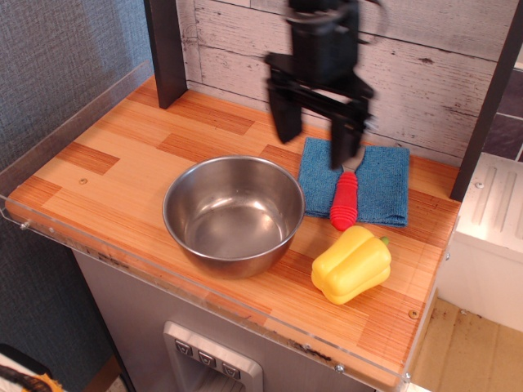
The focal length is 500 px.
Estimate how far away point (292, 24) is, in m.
0.327
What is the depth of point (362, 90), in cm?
33.7
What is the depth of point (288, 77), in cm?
39.1
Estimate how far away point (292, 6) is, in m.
0.328
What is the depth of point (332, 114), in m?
0.350
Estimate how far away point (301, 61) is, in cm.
35.1
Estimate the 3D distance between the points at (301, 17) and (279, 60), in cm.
6.1
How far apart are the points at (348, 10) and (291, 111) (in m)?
0.096
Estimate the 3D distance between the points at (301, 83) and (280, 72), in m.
0.042
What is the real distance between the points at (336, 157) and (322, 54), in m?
0.076
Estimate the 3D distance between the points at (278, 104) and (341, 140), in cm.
6.6
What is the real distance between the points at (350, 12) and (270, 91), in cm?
8.6
